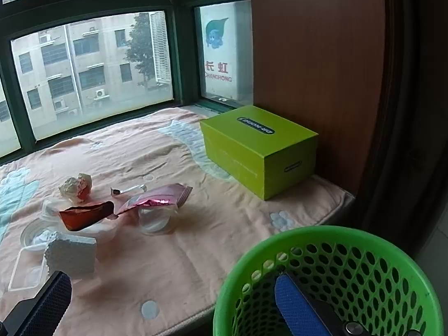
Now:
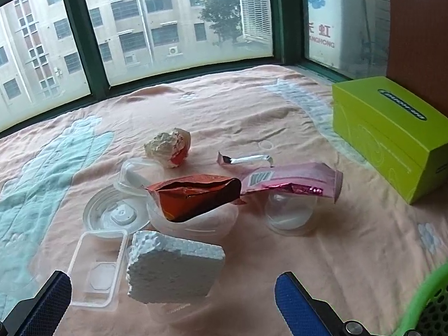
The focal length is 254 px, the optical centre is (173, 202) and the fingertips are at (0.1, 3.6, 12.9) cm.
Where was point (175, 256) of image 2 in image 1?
[67, 243]
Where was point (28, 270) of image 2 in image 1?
out of view
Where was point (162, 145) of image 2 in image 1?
[70, 187]
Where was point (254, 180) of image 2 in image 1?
[129, 202]
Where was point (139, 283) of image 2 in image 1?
[51, 264]
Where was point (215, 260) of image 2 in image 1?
[90, 244]
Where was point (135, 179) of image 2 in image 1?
[52, 211]
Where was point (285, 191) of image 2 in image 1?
[148, 206]
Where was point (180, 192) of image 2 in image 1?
[73, 212]
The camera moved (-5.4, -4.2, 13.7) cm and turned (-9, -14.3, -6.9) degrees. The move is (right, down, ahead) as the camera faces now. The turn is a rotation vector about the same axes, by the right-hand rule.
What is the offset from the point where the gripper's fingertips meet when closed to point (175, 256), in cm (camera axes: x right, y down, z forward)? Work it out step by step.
In image 1: (67, 243)
Lens distortion: small
Without the rotation = (67, 243) rotated by (9, 14.3, 6.9) degrees = (135, 193)
Disparity in y = 193 - 256 = -63 px
Pixels from centre = 193 - 202 = -9 px
Depth = (focal length * move down - pixels from centre * move ahead) / disparity = (254 * (-4.2) - (-9) * 13.7) / (-63) = (-1066.8 - (-123.3)) / (-63) = -943.5 / (-63) = 15.0 cm
Right of the camera = (x - centre x) * depth / focal length = (175 - 173) * 15.0 / 254 = 0.1 cm
Down from the camera = (y - centre y) * depth / focal length = (256 - 202) * 15.0 / 254 = 3.2 cm
Offset = (right, down, depth) - fingertips = (0.1, 3.2, 15.0) - (0.1, 3.6, 12.9) = (0.0, -0.4, 2.1) cm
Between the fingers? no
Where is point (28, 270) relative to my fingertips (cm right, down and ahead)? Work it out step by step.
In image 1: out of view, so can't triangulate
Depth by eye ≈ 26.7 cm
Right of the camera ≈ -17.8 cm
Down from the camera ≈ 8.4 cm
Offset = (right, down, depth) - fingertips = (-17.8, 8.4, 26.7) - (0.1, 3.6, 12.9) = (-17.9, 4.8, 13.8) cm
Between the fingers? no
